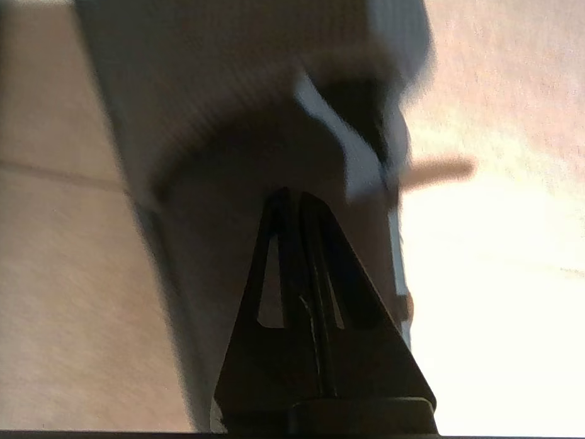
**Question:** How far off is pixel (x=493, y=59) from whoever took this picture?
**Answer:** Estimated at 15.0 cm.

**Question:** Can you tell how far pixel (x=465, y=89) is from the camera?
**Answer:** The camera is 14.9 cm from pixel (x=465, y=89).

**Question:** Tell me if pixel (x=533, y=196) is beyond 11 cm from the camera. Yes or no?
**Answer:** Yes.

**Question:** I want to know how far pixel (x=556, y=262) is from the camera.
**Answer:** Close to 18.5 cm.

